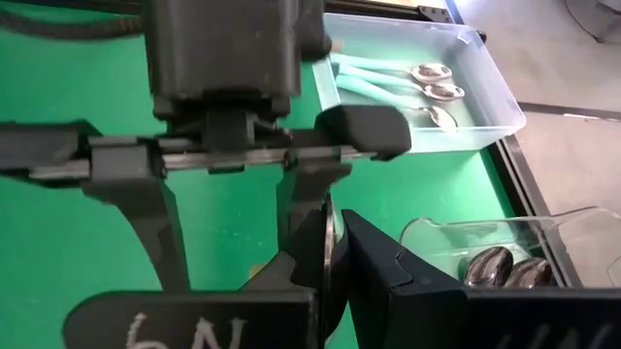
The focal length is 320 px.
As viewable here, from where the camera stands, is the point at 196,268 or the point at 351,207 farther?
the point at 351,207

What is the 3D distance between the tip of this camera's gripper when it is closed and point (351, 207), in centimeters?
26.0

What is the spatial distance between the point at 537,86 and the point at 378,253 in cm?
238.7

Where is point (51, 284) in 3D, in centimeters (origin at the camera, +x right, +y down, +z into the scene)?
(-22.0, 9.5, 26.7)

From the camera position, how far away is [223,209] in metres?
0.331

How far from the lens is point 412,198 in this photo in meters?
0.390

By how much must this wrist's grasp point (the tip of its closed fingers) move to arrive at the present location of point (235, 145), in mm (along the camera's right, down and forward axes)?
(-43, -31, 31)

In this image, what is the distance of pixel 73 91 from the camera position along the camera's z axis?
13.91 inches

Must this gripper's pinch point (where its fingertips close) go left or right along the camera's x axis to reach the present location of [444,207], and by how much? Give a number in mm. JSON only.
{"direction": "right", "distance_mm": 160}

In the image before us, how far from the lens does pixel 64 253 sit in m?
0.280

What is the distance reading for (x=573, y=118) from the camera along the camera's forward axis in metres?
1.872

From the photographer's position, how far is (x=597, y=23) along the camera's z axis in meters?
2.404

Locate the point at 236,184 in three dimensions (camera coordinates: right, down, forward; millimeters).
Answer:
(-79, 13, 346)

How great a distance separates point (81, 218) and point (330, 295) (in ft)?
1.033

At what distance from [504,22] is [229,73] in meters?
2.713

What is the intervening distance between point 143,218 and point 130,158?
2.7cm

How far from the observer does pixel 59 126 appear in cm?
12.7

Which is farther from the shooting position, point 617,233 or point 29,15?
point 29,15

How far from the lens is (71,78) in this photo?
0.360 m

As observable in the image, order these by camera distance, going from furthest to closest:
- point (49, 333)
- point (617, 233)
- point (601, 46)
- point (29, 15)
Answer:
point (601, 46) → point (29, 15) → point (617, 233) → point (49, 333)

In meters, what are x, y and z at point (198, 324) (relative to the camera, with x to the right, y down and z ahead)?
(-0.012, 0.016, 0.034)

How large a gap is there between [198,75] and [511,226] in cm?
43.6

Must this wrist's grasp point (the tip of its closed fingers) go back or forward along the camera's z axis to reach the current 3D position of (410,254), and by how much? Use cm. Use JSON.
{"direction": "back", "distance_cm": 3.6}

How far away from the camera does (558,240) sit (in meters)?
0.367

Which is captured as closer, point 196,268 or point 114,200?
point 114,200

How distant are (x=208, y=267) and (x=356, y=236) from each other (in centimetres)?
25.5

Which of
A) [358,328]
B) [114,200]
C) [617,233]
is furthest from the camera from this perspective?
[617,233]
